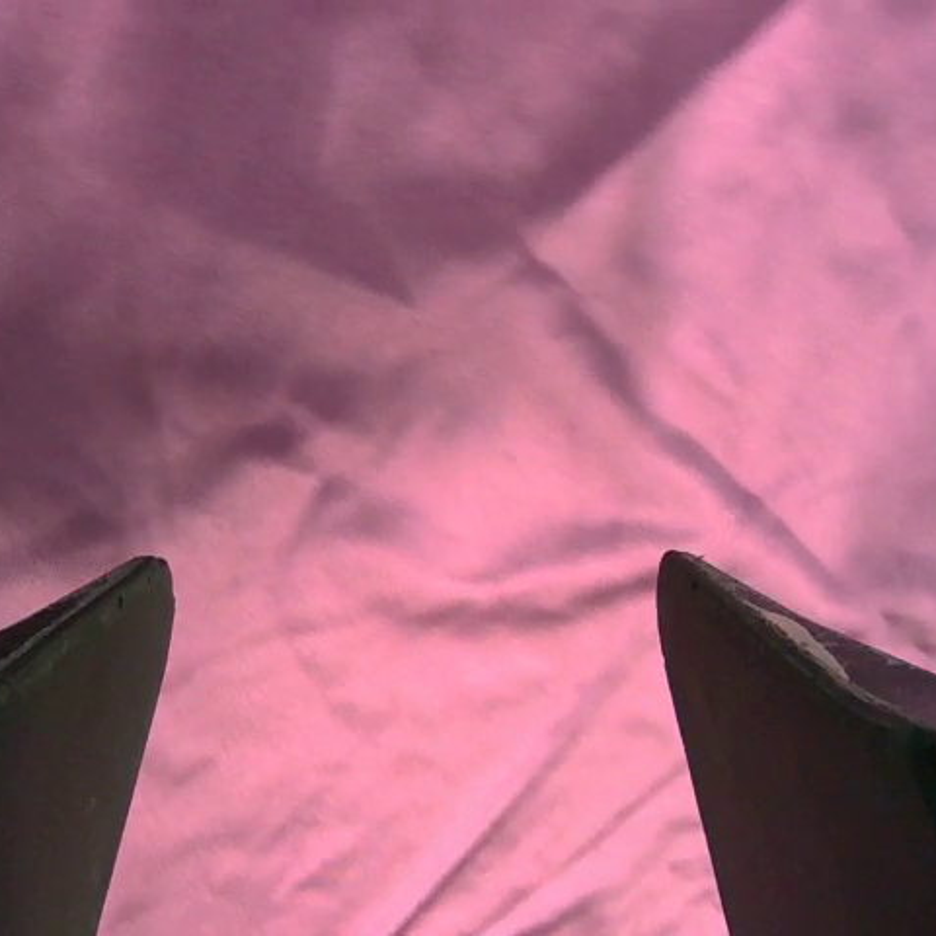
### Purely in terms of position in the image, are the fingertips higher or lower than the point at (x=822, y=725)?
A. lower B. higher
B

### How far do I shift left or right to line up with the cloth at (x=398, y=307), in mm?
Left 2 millimeters.

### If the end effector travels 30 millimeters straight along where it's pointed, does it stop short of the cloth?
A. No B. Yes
B

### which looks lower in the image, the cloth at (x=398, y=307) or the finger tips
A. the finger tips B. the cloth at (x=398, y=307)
A

